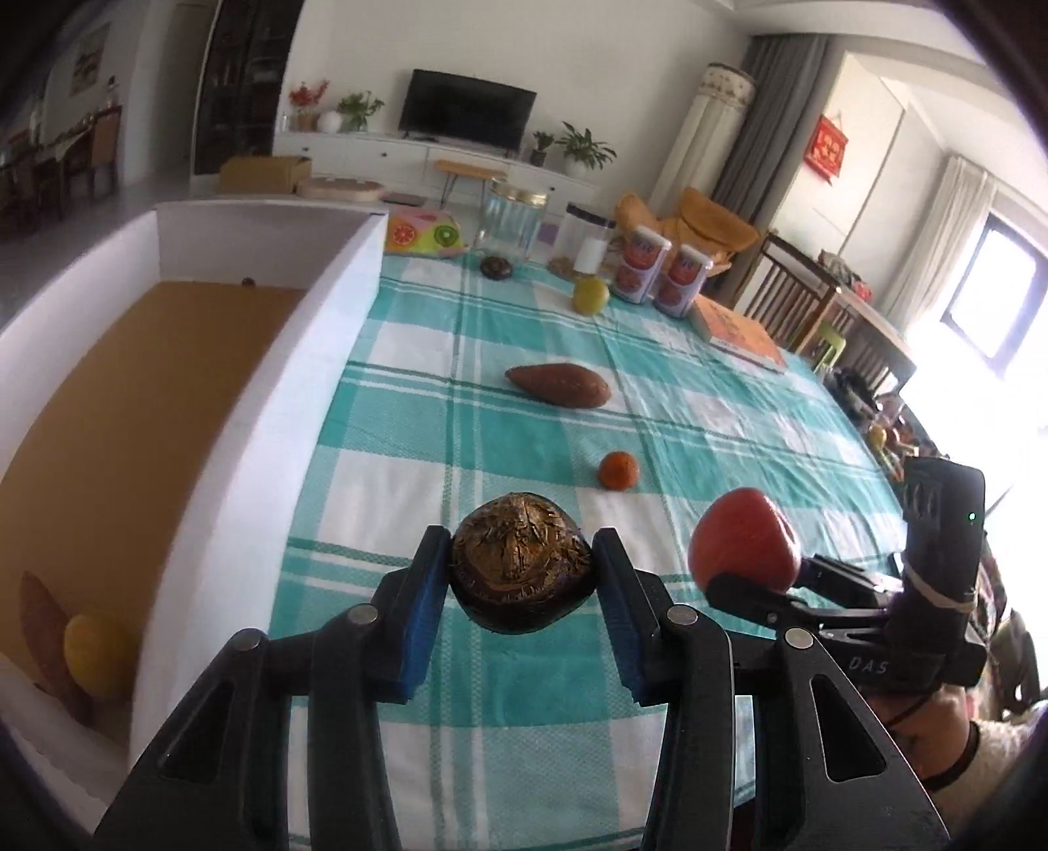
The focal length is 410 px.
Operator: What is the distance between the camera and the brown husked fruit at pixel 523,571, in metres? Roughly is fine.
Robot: 0.10 m from the camera.
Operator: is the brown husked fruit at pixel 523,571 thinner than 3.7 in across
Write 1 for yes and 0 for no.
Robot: 1
